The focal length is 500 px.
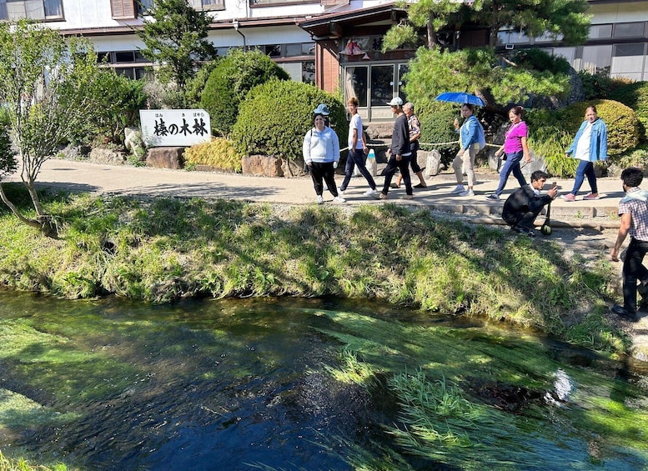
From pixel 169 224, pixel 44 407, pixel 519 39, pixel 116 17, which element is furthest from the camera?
pixel 116 17

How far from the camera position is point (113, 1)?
20953mm

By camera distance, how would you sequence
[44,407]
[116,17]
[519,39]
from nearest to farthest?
[44,407], [519,39], [116,17]

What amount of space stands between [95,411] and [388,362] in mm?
2775

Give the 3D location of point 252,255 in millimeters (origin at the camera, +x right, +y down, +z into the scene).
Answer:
(-1097, 306, 7637)

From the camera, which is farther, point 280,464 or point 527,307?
point 527,307

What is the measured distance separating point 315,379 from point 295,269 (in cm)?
277

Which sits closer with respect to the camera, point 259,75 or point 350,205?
point 350,205

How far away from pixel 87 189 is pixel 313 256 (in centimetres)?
491

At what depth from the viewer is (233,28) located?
66.0 ft

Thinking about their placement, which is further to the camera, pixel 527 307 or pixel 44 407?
pixel 527 307

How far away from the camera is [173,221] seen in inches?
324

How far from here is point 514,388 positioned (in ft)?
15.7

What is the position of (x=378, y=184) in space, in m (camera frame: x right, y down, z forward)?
(1.15, -1.08, 10.55)

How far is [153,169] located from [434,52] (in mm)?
7398

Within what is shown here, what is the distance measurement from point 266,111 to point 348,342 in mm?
7308

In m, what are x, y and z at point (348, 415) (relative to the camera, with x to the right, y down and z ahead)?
(0.21, 1.55, 4.30)

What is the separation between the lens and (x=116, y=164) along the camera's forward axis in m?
13.4

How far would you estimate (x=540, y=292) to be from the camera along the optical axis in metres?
6.49

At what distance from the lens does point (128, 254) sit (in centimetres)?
777

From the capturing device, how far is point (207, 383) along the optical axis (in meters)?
4.82

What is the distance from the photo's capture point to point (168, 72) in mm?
14922

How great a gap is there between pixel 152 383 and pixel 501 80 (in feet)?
31.8
